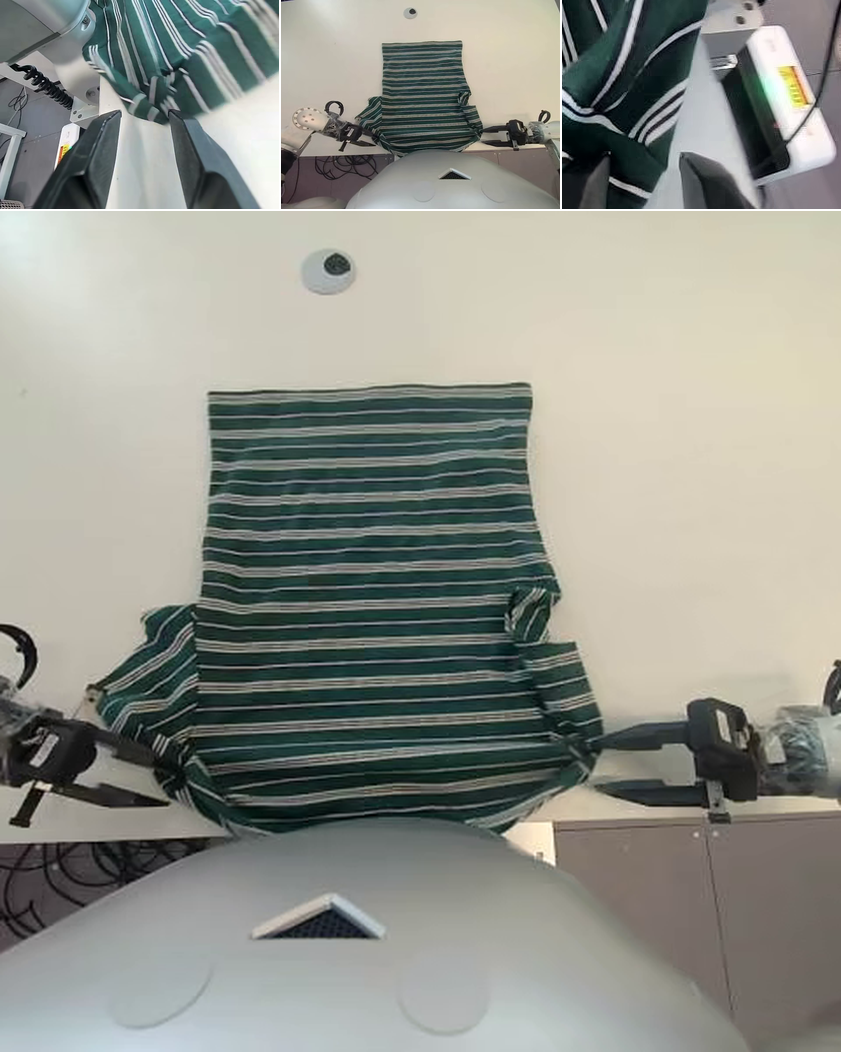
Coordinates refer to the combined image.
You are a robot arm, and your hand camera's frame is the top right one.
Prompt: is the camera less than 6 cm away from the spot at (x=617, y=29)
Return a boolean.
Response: false

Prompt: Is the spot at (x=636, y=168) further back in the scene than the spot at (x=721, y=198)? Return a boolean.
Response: true

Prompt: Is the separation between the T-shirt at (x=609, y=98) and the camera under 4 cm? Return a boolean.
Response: false

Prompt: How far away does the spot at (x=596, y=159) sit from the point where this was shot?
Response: That's 7.8 cm.

